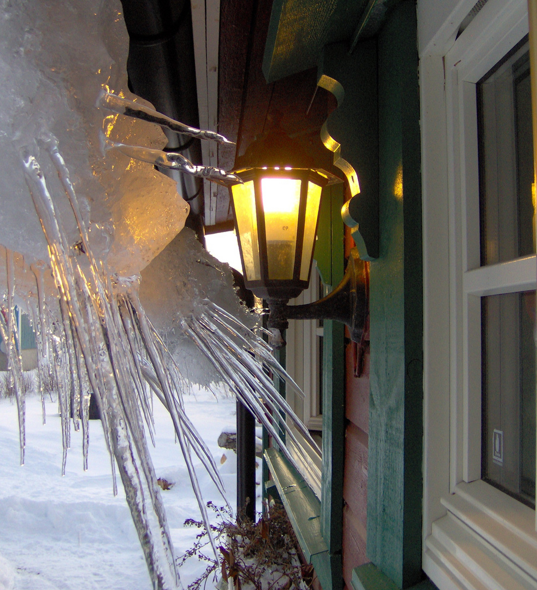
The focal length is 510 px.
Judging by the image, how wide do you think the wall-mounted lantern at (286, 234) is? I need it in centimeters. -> 20.4
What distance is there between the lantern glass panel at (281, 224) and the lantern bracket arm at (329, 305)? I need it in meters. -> 0.166
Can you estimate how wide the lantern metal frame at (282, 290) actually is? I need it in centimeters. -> 19.6
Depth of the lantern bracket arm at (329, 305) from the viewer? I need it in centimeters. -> 89.5
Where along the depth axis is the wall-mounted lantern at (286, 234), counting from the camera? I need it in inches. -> 33.6
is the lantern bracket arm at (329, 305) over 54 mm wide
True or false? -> True.
